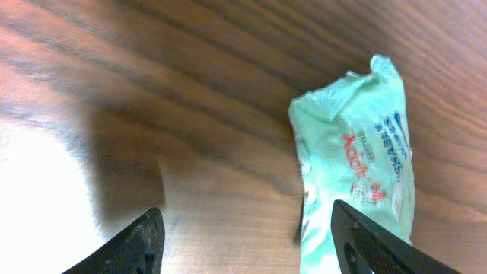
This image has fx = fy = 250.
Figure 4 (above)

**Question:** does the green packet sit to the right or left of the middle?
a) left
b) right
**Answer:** b

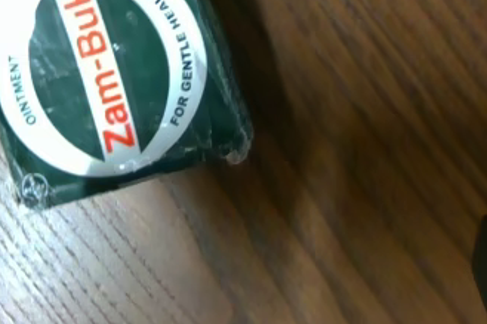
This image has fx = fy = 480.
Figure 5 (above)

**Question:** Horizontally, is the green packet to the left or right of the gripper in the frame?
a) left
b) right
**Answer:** a

